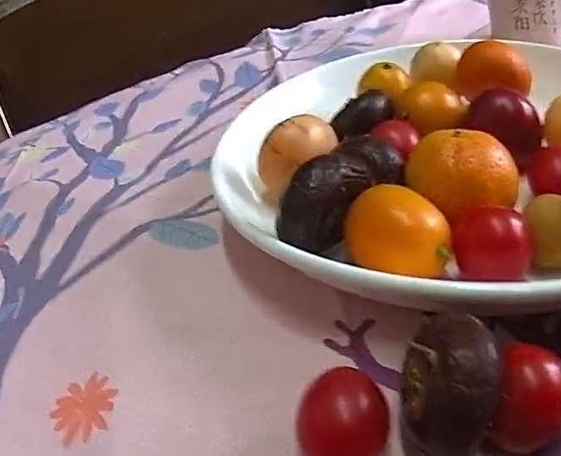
<question>Does the spot at pixel (x=36, y=428) appear closer to the camera than the spot at pixel (x=222, y=275) in this picture?
A: No B: Yes</question>
<answer>B</answer>
<question>Does the spot at pixel (x=297, y=19) appear closer to the camera than the spot at pixel (x=48, y=337) in this picture?
A: Yes B: No</question>
<answer>B</answer>
<question>Does the spot at pixel (x=63, y=90) appear closer to the camera than the spot at pixel (x=483, y=216) in this picture?
A: Yes B: No</question>
<answer>B</answer>
<question>Camera distance of the spot at pixel (x=493, y=58)?
A: 285.3 centimeters B: 130.0 centimeters C: 27.0 centimeters D: 59.3 centimeters</question>
<answer>C</answer>
<question>What's the as-the-crow-flies distance from the spot at pixel (x=36, y=428) to the spot at pixel (x=493, y=58)?
A: 53.8 centimeters B: 29.9 centimeters C: 96.7 centimeters</question>
<answer>B</answer>
<question>Could you tell me how far apart the spot at pixel (x=222, y=275) and the spot at pixel (x=483, y=216) really are?
A: 3.4 centimeters B: 6.4 centimeters C: 1.8 centimeters D: 11.9 centimeters</question>
<answer>D</answer>
